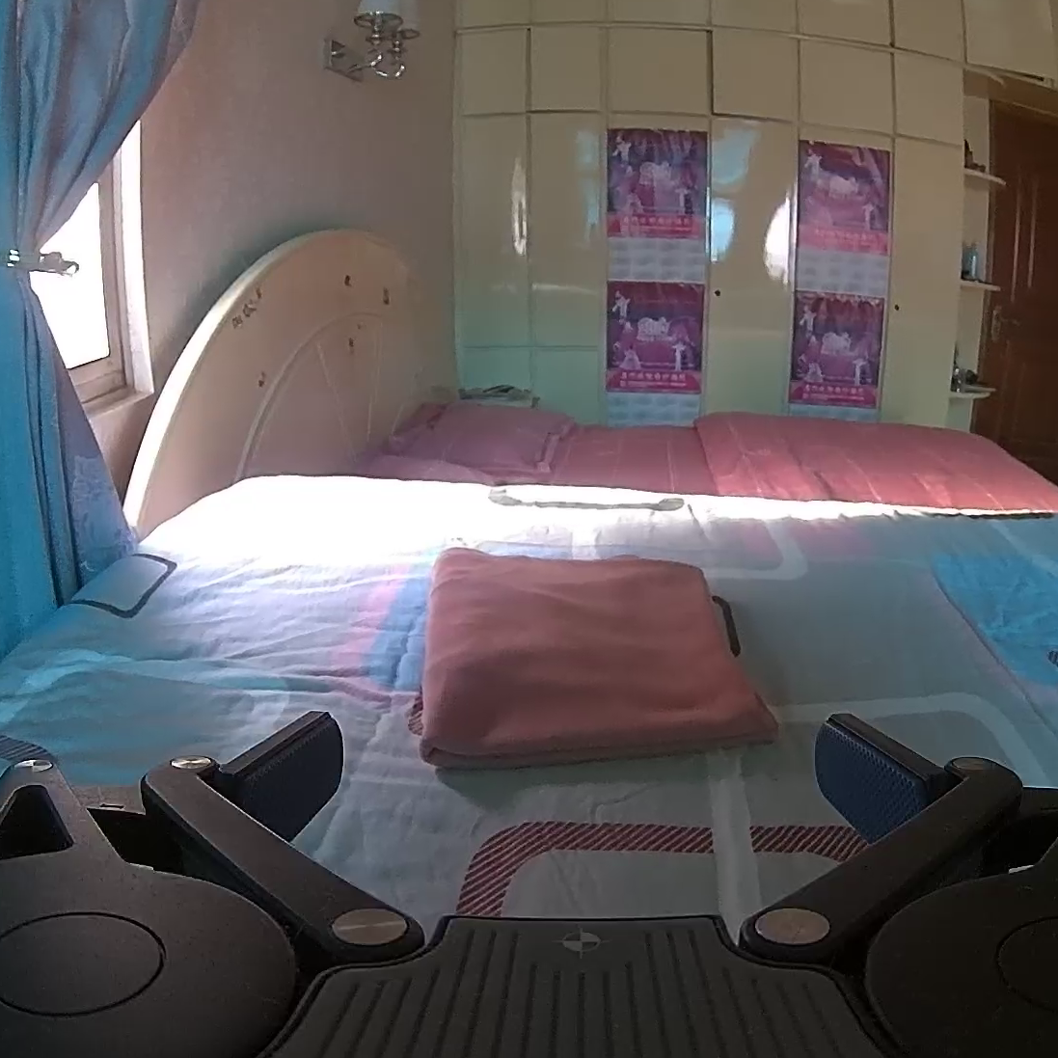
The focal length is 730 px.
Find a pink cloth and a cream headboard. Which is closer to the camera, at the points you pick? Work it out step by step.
Pink cloth: pixel (583, 656), depth ~ 49.3 cm
Cream headboard: pixel (293, 381), depth ~ 136.8 cm
Comparison: 49.3 < 136.8
Closer to the camera: pink cloth
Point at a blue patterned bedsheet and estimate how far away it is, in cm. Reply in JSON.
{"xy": [1017, 651], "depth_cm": 55.1}
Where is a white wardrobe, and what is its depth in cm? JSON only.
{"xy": [727, 169], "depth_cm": 242.1}
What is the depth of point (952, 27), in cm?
208.2
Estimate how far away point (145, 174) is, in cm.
92.2
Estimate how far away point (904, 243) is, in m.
2.520
